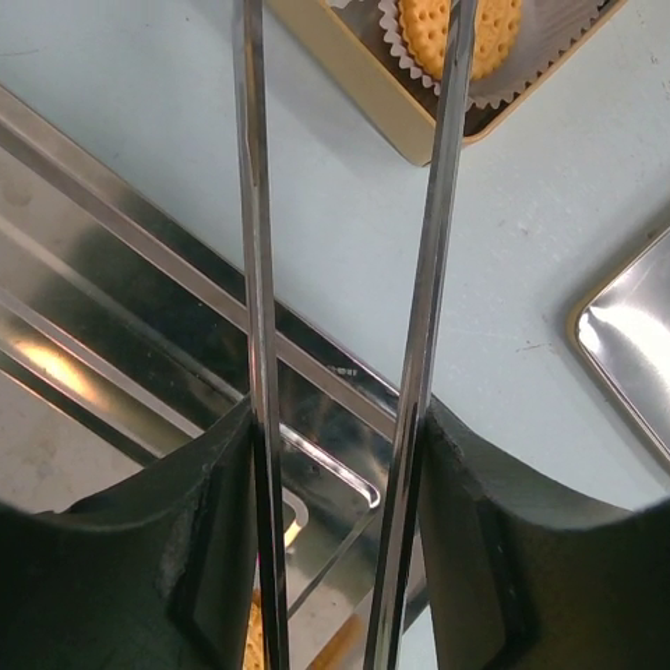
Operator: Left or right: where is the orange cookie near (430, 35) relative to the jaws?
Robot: Right
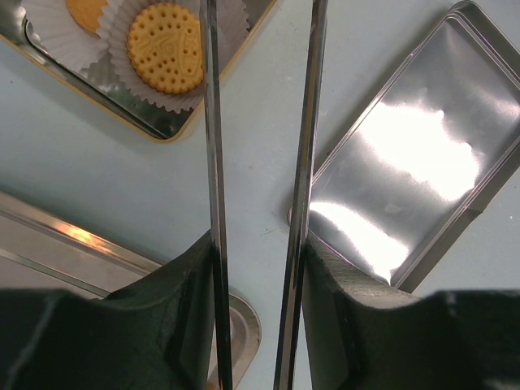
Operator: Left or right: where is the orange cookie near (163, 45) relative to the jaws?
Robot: Left
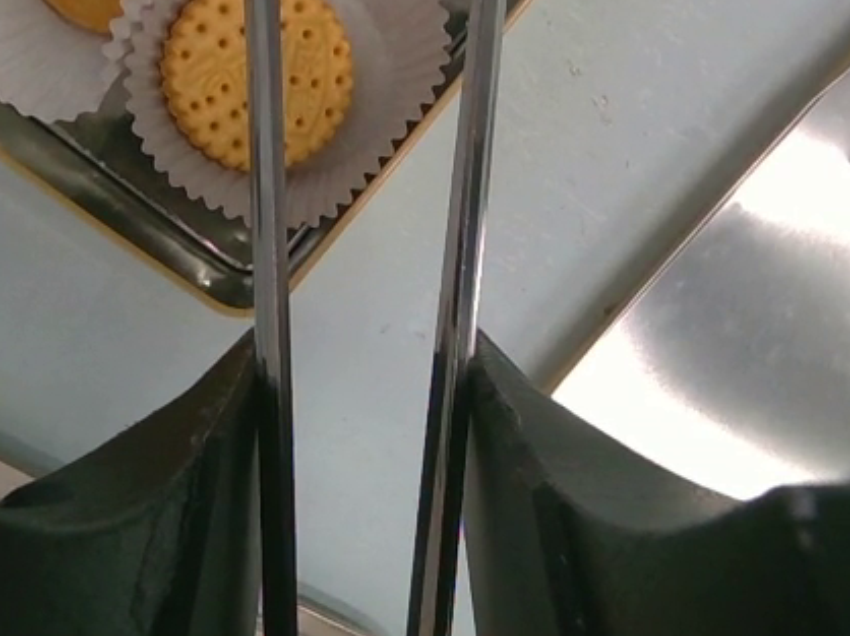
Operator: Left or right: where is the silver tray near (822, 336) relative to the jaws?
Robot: Right
